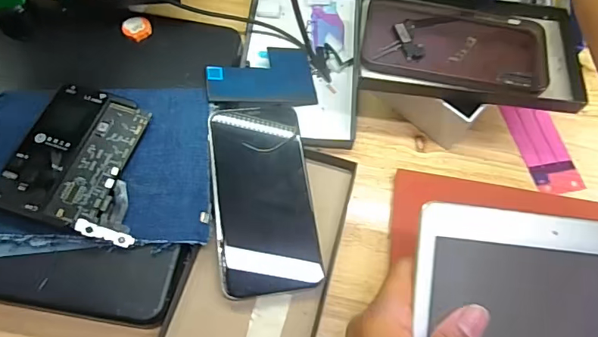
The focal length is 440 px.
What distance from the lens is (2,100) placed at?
33.6cm

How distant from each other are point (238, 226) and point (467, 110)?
7.70 inches

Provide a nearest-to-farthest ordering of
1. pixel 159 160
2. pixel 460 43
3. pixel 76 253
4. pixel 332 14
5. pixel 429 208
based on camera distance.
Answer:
pixel 429 208
pixel 76 253
pixel 159 160
pixel 460 43
pixel 332 14

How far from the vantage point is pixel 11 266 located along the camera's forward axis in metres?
0.29

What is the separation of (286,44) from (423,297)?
0.26 m

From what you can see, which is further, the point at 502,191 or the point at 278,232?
the point at 502,191

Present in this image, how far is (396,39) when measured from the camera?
35.7 centimetres

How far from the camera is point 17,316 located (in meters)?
0.29

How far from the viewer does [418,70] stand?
0.35 m

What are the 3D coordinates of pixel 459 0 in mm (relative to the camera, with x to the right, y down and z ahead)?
(139, -146, 378)

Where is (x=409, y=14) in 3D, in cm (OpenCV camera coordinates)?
(9.5, -13.2, 37.3)

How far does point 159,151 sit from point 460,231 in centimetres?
21.9

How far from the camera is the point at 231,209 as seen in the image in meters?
0.32

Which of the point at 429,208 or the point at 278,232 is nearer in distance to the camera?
the point at 429,208

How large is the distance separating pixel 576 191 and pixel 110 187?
363 mm

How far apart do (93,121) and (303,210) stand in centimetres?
17.0

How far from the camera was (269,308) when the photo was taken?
30.8cm

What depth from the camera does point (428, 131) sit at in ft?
1.25

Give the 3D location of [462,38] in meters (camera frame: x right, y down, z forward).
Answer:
(0.135, -0.108, 0.360)

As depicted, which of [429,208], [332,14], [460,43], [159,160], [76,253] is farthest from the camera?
[332,14]

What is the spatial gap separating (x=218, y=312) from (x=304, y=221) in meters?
0.09

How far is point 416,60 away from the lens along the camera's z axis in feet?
1.14

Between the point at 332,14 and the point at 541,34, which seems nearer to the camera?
the point at 541,34
